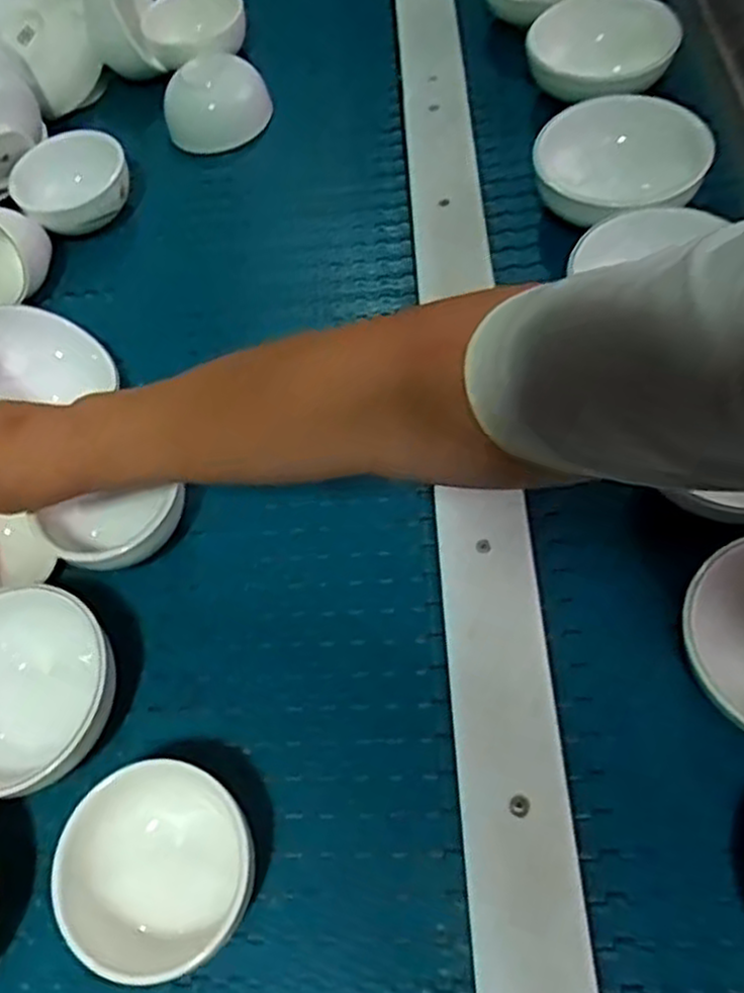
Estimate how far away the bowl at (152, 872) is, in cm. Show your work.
Endpoints: (148, 759), (148, 986)
Physical size ≈ 11.9 cm
Apparent size = 986 − 759 = 227 px
Focal length ≈ 790 px
Distance from the camera = focal length × physical size ÷ apparent size = 790 × 11.9 ÷ 227 = 41.4 cm
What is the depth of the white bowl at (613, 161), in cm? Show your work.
Endpoints: (532, 161), (713, 161)
Physical size ≈ 14.0 cm
Apparent size = 713 − 532 = 181 px
Distance from the camera = focal length × physical size ÷ apparent size = 790 × 14.0 ÷ 181 = 61.1 cm
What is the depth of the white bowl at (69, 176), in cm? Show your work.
Endpoints: (8, 182), (129, 182)
Physical size ≈ 10.7 cm
Apparent size = 129 − 8 = 121 px
Distance from the camera = focal length × physical size ÷ apparent size = 790 × 10.7 ÷ 121 = 69.9 cm
